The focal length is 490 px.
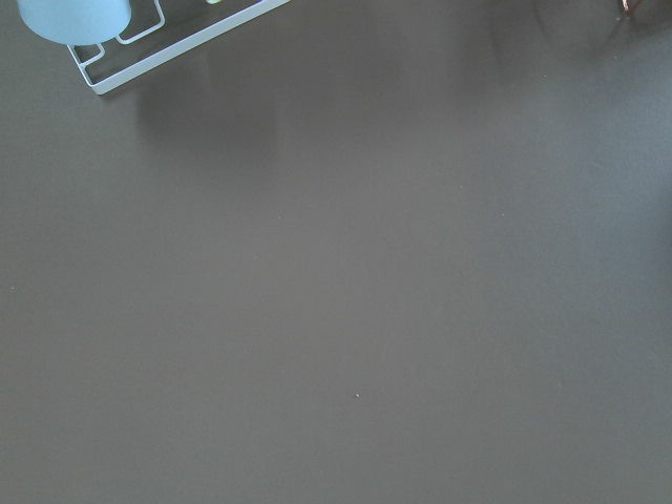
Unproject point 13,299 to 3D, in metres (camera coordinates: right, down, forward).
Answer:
(-0.267, 0.037, 0.402)

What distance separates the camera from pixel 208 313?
399 millimetres

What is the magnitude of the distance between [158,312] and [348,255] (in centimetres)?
16.3

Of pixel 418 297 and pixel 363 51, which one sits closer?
pixel 418 297

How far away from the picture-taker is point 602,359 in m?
0.390

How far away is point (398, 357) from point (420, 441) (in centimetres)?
6.6

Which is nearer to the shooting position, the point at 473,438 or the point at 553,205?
the point at 473,438

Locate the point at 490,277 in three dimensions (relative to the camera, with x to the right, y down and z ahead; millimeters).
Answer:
(128, 19, 404)

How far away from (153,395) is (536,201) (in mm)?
353

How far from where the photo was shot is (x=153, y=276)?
40.6 centimetres

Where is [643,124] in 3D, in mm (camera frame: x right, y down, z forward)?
(272, -116, 431)

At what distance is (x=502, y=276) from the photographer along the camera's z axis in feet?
1.327

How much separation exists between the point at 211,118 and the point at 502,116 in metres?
0.258

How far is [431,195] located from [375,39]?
158 millimetres

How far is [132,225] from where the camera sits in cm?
41.5

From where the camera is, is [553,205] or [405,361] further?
[553,205]

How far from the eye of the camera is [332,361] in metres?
0.391

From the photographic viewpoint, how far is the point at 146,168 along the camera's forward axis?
1.394 feet

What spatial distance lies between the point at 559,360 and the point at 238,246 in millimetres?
277

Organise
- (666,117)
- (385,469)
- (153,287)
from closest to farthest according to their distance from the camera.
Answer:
(385,469)
(153,287)
(666,117)

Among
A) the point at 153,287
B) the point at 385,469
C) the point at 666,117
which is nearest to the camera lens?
the point at 385,469

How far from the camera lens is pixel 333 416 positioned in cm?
38.2

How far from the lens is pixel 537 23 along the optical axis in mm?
453
